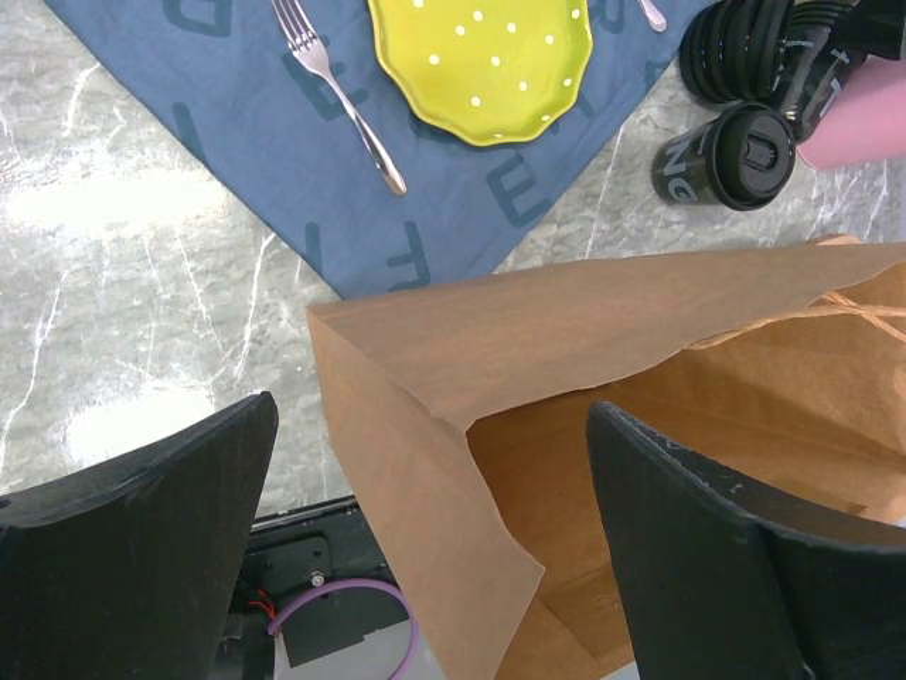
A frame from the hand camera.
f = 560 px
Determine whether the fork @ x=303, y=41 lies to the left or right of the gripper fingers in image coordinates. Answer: left
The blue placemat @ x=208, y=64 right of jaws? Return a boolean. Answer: false
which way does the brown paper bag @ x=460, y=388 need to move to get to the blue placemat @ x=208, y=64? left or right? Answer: left
